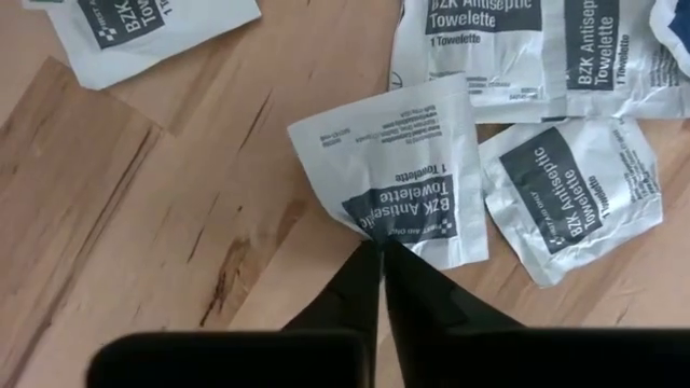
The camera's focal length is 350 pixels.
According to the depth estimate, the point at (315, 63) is 8.4 centimeters from the camera.
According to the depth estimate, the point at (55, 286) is 8.8 centimeters from the camera.
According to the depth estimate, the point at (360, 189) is 8.7 centimeters from the camera.
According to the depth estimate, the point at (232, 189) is 8.6 centimeters from the camera.
